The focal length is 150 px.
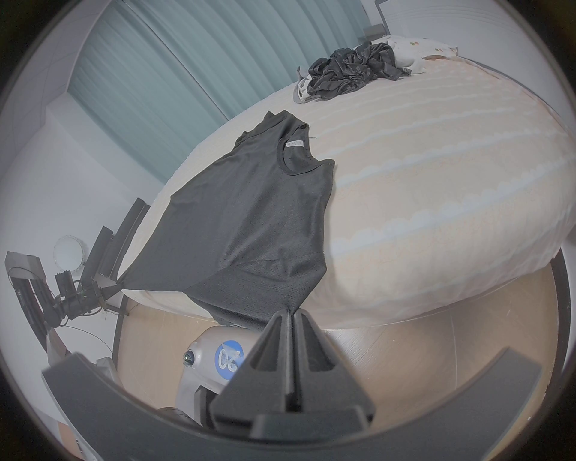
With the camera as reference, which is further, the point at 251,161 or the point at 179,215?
the point at 179,215

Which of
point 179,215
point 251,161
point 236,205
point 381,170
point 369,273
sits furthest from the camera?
point 179,215

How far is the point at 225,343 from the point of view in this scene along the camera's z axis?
314 millimetres

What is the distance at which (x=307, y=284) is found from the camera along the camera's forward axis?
0.368 ft

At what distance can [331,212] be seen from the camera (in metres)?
0.160

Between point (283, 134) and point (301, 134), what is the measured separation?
0.053 meters

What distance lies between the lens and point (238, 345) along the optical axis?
0.982 ft

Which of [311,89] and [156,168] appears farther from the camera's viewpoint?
[156,168]

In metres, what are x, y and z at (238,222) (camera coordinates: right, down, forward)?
(-0.070, -0.011, 0.215)

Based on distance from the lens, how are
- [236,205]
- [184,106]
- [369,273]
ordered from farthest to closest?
[184,106] → [236,205] → [369,273]

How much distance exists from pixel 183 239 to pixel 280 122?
1.240 feet

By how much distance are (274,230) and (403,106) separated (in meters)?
0.332

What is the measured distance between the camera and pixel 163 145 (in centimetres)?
155.5

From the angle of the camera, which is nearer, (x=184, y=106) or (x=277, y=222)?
(x=277, y=222)

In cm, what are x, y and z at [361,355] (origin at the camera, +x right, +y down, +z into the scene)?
(20.3, 34.5, 33.2)

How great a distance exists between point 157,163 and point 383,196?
2.768m

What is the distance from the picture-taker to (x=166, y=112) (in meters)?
1.213

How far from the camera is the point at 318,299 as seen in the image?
15.3 centimetres

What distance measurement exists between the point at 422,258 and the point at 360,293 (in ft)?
0.215

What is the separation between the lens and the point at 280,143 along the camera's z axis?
0.960 ft

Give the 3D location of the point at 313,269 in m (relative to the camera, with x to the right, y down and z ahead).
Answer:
(0.021, 0.032, 0.123)

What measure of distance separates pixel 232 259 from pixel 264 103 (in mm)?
1084

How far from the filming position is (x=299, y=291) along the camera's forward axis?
107 millimetres
